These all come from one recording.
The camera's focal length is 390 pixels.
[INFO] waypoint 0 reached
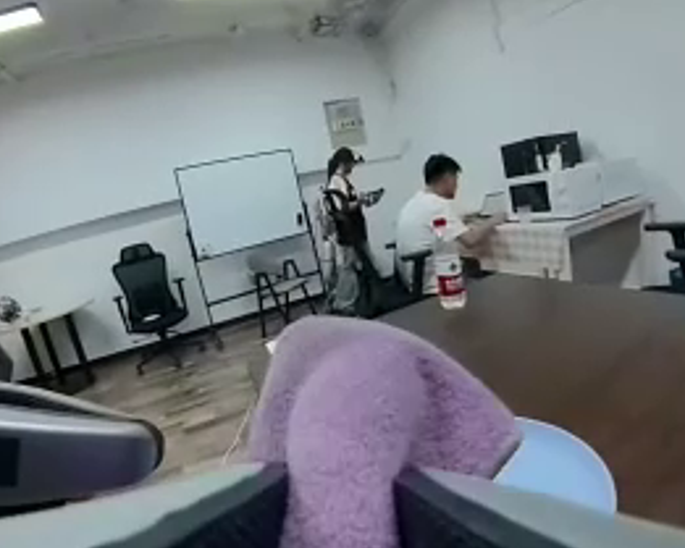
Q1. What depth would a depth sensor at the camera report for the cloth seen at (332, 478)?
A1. The depth is 0.10 metres.

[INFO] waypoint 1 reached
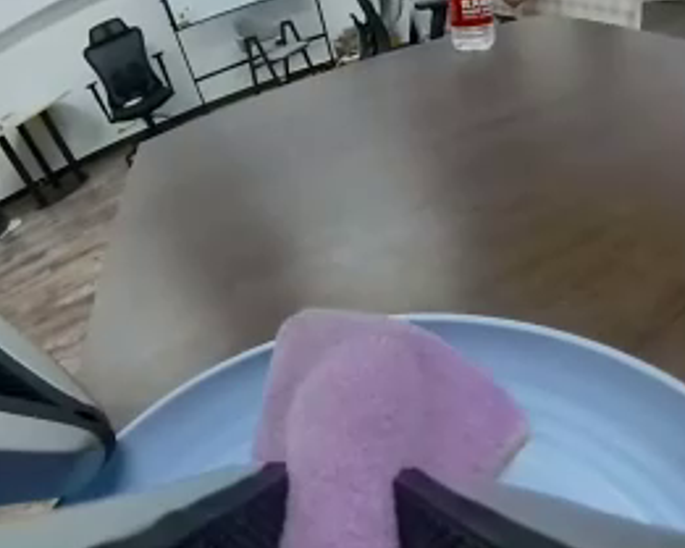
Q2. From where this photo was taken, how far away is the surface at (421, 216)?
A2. About 0.25 metres.

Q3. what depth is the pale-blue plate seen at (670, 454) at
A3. It's 0.10 metres away.

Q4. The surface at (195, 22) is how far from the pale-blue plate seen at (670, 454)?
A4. Estimated: 3.70 metres.

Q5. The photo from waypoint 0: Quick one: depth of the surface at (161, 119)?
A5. Estimated at 3.86 metres.

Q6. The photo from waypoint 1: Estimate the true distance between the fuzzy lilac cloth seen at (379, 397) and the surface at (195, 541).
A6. ~0.06 metres

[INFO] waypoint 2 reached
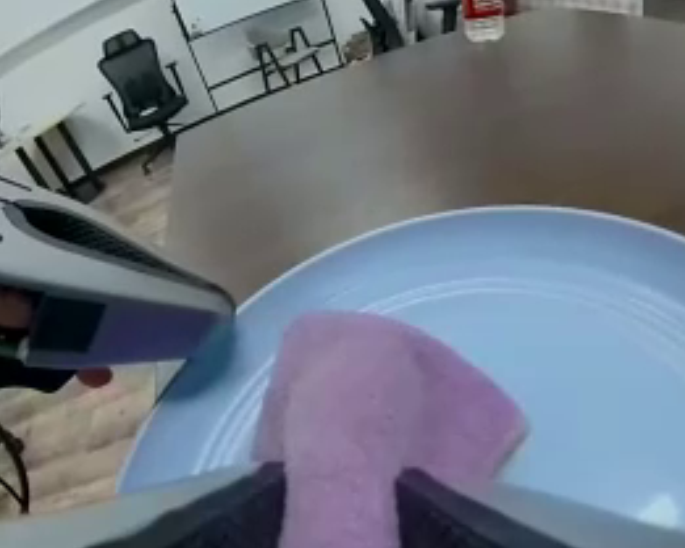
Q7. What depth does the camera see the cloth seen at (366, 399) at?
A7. 0.11 metres or so.

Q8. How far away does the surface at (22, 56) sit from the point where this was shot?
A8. Somewhere near 2.71 metres.

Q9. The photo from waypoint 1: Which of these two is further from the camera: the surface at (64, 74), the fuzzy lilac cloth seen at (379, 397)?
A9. the surface at (64, 74)

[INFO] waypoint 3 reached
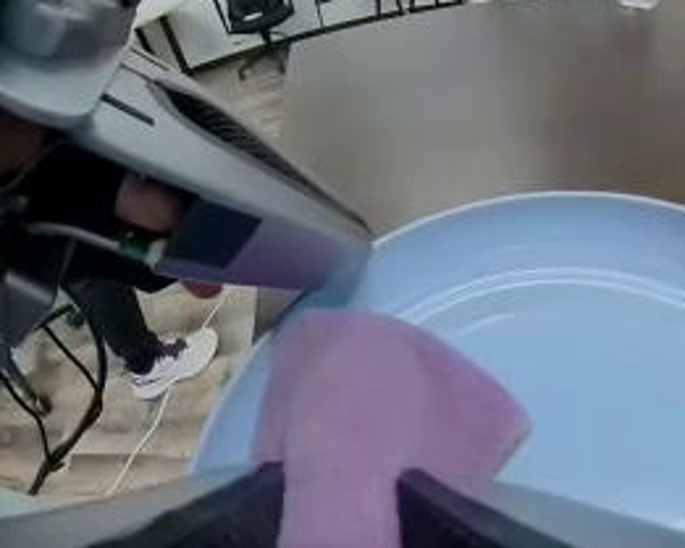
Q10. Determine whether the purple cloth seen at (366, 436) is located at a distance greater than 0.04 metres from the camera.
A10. yep

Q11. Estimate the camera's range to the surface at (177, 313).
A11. Depth: 1.48 metres.

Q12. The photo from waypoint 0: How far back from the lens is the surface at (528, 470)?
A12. The depth is 0.39 metres.

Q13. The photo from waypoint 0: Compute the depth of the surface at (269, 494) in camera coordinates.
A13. It's about 0.09 metres away.

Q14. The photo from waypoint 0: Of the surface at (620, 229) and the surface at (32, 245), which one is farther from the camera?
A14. The surface at (32, 245) is the more distant one.

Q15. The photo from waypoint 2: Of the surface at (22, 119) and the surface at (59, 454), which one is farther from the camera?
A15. I think the surface at (22, 119).

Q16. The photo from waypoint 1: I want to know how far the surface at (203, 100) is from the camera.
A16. Somewhere near 3.30 metres.

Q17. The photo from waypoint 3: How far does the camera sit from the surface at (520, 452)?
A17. Approximately 0.13 metres.

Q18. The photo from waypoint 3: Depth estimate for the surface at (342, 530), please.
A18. It's roughly 0.09 metres from the lens.

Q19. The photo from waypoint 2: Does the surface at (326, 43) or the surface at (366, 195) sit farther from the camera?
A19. The surface at (326, 43), by depth.

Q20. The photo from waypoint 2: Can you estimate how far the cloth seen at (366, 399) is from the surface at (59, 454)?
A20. About 1.63 metres apart.

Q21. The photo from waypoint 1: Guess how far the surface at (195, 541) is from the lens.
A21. About 0.06 metres from the camera.

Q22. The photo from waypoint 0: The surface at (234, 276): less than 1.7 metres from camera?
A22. nope

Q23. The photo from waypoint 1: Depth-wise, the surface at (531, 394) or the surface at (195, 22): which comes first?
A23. The surface at (531, 394) is closer to the camera.

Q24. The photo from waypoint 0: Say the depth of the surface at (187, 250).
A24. Roughly 3.96 metres from the viewpoint.

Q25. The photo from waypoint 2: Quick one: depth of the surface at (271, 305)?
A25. Somewhere near 0.18 metres.

